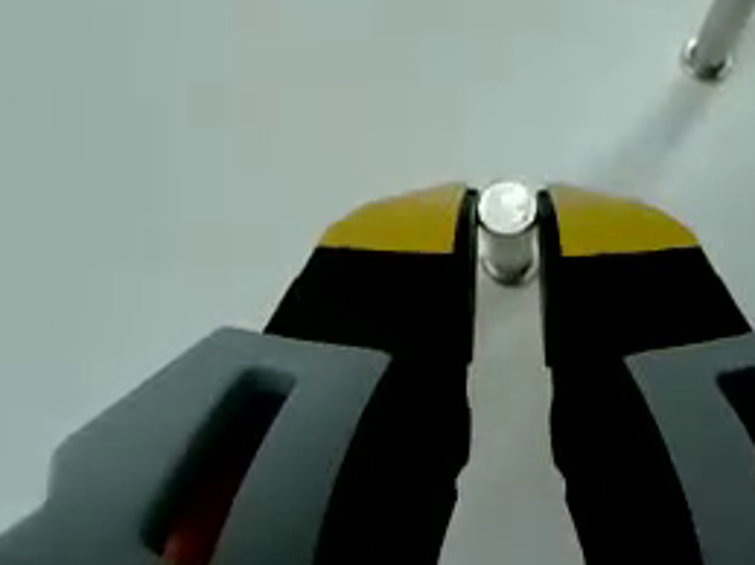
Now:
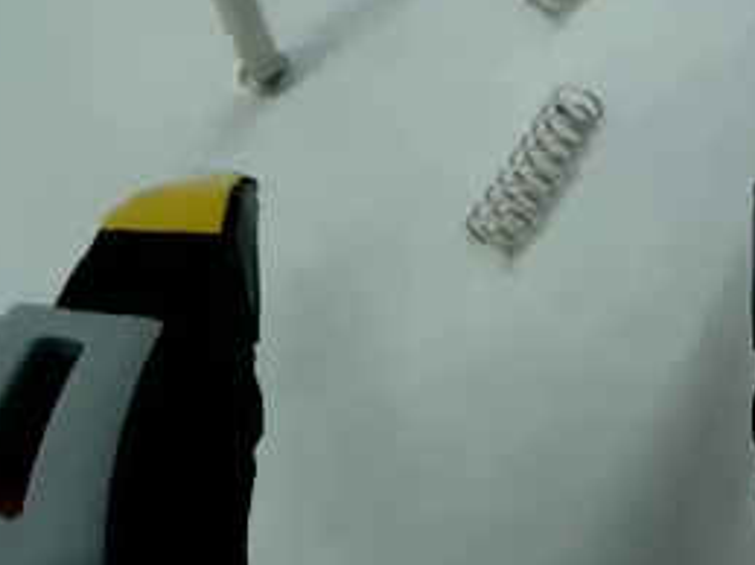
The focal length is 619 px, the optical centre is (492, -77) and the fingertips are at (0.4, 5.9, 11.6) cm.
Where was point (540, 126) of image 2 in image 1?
out of view
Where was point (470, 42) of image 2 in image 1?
[749, 218]
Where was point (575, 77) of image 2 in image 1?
out of view
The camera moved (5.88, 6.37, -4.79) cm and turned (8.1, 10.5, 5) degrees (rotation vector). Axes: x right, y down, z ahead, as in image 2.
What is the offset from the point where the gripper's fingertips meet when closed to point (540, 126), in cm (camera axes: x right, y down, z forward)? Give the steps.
Match in image 1: out of view, so can't triangulate
Estimated depth ≈ 17.5 cm
Right of the camera ≈ 1.4 cm
Down from the camera ≈ 6.0 cm
Offset = (right, down, depth) - fingertips = (1.4, 6.0, 17.5) - (0.4, 5.9, 11.6) = (1.0, 0.1, 5.9) cm
Would the fingertips close on that exact spot? no
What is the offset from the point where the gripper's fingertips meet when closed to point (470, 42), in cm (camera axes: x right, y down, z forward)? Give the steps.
Match in image 1: (749, 218)
Lens distortion: too large to triangulate
Estimated depth ≈ 19.9 cm
Right of the camera = (x - centre x) · depth / focal length = (470 - 492) · 19.9 / 619 = -0.7 cm
Down from the camera = (y - centre y) · depth / focal length = (42 - (-77)) · 19.9 / 619 = 3.8 cm
Offset = (right, down, depth) - fingertips = (-0.7, 3.8, 19.9) - (0.4, 5.9, 11.6) = (-1.1, -2.1, 8.3) cm
Would the fingertips close on that exact spot? no
